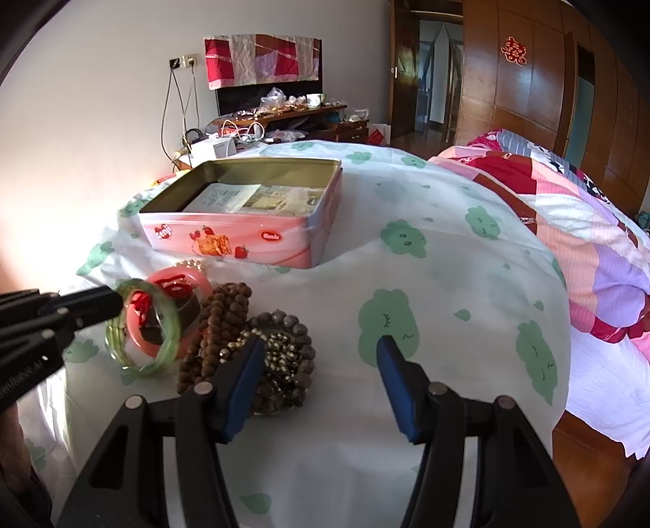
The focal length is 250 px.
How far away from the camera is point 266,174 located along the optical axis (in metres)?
0.309

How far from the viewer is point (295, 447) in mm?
104

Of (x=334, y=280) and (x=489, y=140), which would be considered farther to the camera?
(x=489, y=140)

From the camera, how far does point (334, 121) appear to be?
1539 mm

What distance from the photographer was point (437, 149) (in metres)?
2.750

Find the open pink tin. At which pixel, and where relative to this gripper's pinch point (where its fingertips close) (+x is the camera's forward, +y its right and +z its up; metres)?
[284, 244], offset (0.061, -0.026, 0.062)

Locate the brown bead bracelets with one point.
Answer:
(276, 358)

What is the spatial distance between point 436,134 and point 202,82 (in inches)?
156.83

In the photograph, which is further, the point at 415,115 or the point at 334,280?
the point at 415,115

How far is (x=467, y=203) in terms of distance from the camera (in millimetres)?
273

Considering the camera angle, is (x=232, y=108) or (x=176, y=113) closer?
(x=176, y=113)

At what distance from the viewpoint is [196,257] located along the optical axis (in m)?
0.219

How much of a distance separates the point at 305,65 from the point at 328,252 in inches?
72.51

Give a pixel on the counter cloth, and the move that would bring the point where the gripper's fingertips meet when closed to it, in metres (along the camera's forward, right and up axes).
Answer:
(447, 252), offset (0.081, 0.120, 0.059)

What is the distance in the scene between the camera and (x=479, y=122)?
1.903 meters

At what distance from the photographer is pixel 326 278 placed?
7.66 inches

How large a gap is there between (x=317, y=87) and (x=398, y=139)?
5.914 ft

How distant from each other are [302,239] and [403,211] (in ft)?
0.470

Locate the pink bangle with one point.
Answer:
(194, 280)

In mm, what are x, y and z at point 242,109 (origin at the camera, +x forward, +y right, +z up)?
(1240, -465, 1043)

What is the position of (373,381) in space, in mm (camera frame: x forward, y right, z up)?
(131, 32, -60)
